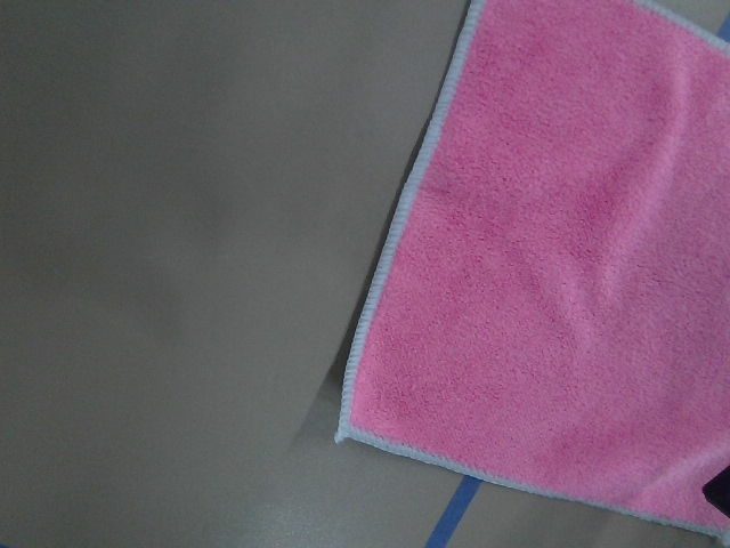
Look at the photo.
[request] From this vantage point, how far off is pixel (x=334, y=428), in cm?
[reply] 25.3
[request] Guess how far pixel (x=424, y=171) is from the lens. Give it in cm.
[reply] 24.3
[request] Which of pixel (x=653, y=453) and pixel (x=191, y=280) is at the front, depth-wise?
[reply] pixel (x=191, y=280)
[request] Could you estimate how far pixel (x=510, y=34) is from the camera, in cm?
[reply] 24.3
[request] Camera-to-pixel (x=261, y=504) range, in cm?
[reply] 25.2
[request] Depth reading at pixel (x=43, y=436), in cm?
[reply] 23.0
